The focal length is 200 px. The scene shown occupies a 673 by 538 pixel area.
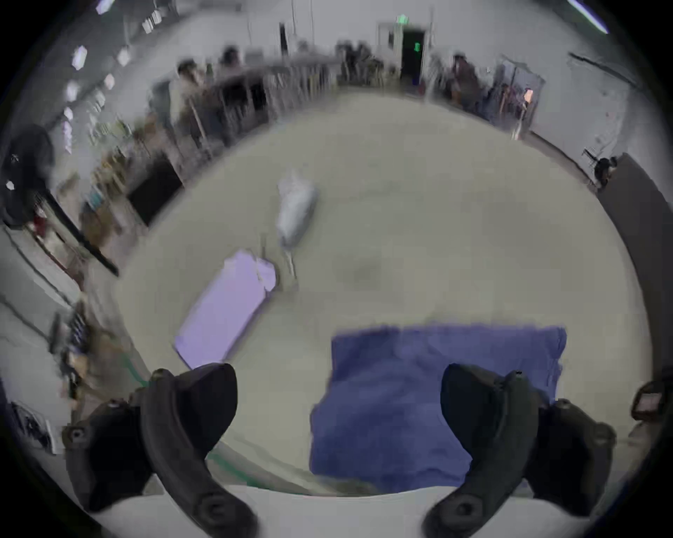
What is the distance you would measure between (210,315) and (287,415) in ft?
0.527

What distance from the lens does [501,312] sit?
0.204m

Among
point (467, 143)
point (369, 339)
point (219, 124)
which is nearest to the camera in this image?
point (369, 339)

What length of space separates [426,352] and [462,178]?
0.381 m

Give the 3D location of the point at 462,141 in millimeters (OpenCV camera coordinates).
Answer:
(412, -423, 483)

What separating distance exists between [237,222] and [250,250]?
8.1 cm

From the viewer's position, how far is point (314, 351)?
0.203m

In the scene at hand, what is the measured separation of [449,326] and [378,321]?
8.7cm

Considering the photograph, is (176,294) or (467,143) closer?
(176,294)

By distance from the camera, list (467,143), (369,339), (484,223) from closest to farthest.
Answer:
(369,339) → (484,223) → (467,143)

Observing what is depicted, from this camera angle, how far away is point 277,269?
0.850 ft

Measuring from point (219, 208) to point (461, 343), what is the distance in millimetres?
456

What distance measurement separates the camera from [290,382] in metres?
0.186

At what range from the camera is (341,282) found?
0.245m

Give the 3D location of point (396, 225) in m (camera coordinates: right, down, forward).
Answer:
(0.090, -0.067, 0.289)

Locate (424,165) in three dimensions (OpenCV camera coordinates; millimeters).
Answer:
(196, -235, 381)

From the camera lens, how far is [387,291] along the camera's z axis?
0.773 ft

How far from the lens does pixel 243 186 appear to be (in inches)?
14.83

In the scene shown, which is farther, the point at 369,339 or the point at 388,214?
the point at 388,214

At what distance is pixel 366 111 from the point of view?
2.067 ft

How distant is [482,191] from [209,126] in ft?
7.426

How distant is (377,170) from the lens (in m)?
0.370

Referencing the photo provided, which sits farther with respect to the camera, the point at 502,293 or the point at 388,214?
the point at 388,214
